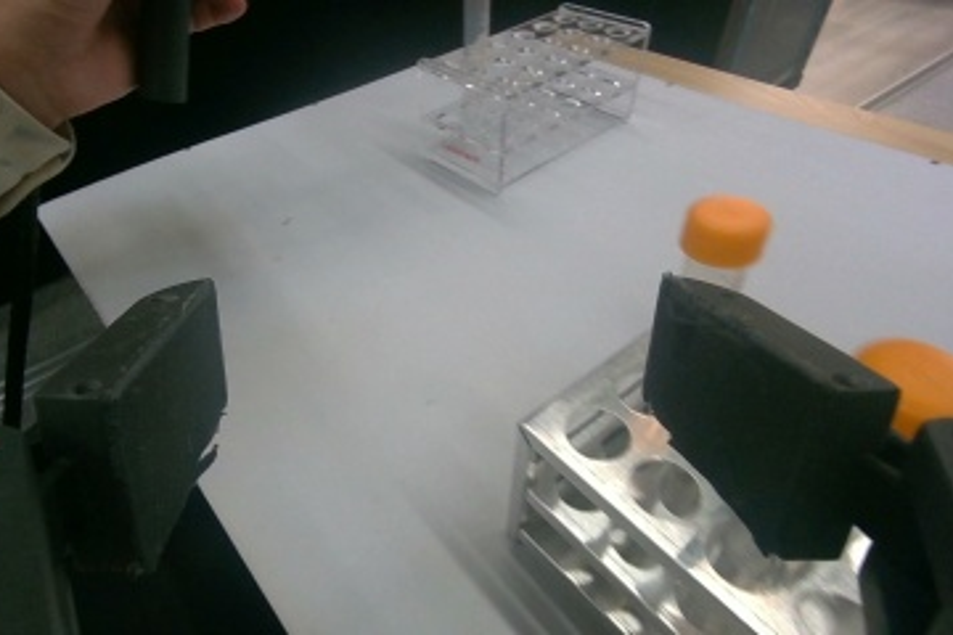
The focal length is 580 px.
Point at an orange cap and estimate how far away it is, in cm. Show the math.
Pixel: (726, 226)
Opposite edges: (687, 217), (764, 243)
Apparent size = √((764 - 687)² + (243 - 217)²) = 81 px
Actual size ≈ 2.0 cm
Distance from the camera = focal length × actual size / apparent size = 580 × 2.0 / 81 = 14.3 cm
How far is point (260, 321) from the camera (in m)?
0.324
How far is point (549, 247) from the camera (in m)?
0.352
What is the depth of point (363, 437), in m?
0.264
